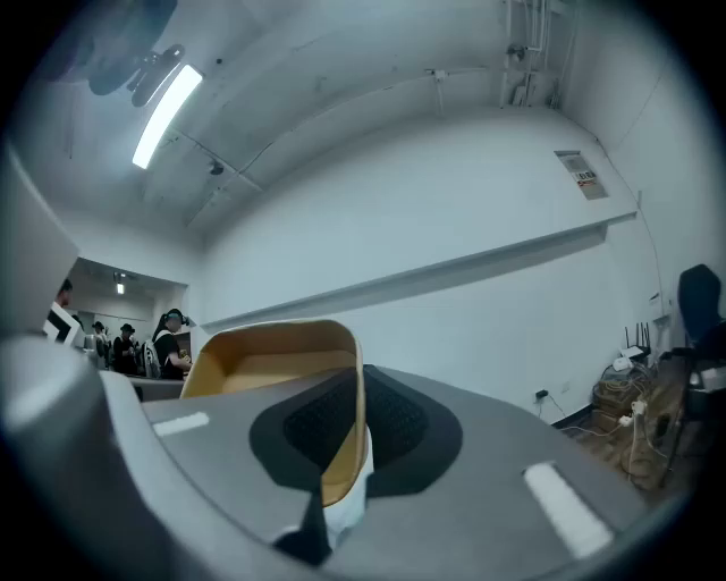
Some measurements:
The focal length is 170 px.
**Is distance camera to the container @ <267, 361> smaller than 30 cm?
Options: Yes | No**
Yes

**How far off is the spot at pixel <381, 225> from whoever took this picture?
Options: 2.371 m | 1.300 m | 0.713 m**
1.300 m

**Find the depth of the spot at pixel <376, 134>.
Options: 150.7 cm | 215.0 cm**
150.7 cm

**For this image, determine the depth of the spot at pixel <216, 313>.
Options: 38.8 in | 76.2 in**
76.2 in

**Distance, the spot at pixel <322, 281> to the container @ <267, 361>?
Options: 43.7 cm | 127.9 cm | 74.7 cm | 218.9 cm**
127.9 cm

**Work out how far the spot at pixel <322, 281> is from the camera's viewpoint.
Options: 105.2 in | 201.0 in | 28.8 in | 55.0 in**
55.0 in

